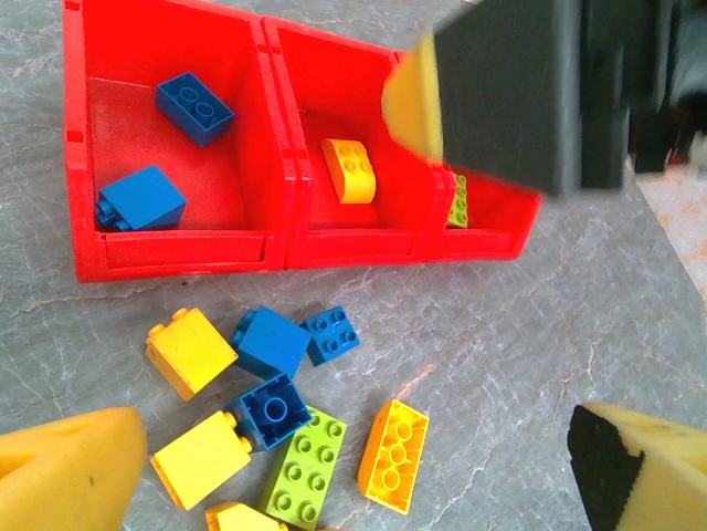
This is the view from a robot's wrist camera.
**Question:** If the orange-yellow brick at column 351, row 168 were pushed straight away from the yellow brick at column 238, row 516, which way would it move from the camera's view, left or right?
**Answer:** right

**Question:** If y increases upward from the bottom of the image, is the y of the yellow brick at column 238, row 516 minus the y of the orange-yellow brick at column 351, row 168 positive or negative?
**Answer:** negative

**Question:** Is this statement true or false: the orange-yellow brick at column 351, row 168 is not to the left of the yellow brick at column 238, row 516?
**Answer:** true

**Question:** Would the yellow brick at column 238, row 516 need a longer hook than the orange-yellow brick at column 351, row 168 to pull it in to the camera?
**Answer:** no

